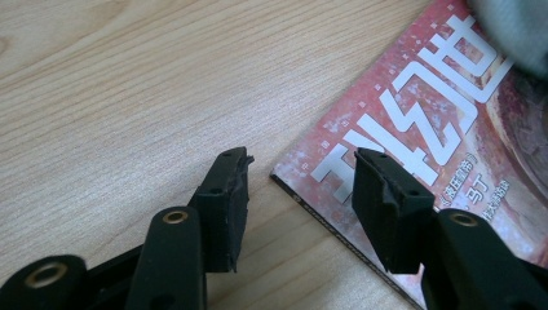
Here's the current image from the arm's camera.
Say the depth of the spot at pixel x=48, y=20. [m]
0.122 m
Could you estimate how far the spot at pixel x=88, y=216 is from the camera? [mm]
98 mm
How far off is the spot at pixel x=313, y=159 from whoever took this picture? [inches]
4.6 in
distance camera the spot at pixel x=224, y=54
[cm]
12.9 cm
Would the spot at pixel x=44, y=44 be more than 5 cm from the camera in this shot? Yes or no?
Yes
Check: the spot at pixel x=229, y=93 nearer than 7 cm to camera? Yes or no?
No
